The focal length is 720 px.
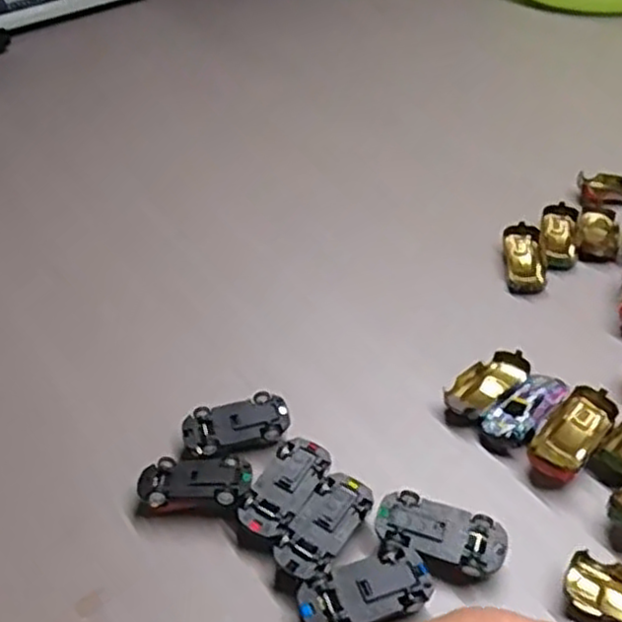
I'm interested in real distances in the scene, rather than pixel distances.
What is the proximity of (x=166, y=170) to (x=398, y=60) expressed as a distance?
457mm

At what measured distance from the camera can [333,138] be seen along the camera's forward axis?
134.7 centimetres

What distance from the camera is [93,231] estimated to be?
133.4 centimetres

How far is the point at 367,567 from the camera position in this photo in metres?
0.362

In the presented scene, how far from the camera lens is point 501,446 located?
16.97 inches

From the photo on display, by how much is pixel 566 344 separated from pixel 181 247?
3.339 ft

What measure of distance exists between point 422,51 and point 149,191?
54.6cm

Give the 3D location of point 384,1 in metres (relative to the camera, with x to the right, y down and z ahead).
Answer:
(0.121, -0.513, 1.228)

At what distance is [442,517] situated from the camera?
38.2 centimetres

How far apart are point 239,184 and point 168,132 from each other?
0.159m

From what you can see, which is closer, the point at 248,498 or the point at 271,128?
the point at 248,498

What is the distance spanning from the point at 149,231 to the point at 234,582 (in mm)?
1054

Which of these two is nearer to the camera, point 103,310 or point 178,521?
point 178,521

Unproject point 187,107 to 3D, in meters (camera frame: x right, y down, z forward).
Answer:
(-0.222, -0.364, 1.291)

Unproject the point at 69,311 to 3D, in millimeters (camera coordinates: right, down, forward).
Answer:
(-464, 2, 1352)

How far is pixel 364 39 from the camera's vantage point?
1.261 meters

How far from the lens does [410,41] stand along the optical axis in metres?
1.278

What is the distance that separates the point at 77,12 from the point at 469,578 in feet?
3.403

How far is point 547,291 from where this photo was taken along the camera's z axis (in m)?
0.549

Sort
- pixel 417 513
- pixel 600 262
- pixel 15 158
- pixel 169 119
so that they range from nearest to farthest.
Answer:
pixel 417 513 → pixel 600 262 → pixel 15 158 → pixel 169 119

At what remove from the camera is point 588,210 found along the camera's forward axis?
61.9cm

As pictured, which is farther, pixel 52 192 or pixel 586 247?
pixel 52 192

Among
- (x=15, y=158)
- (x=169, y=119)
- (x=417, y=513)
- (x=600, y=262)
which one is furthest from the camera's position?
(x=169, y=119)
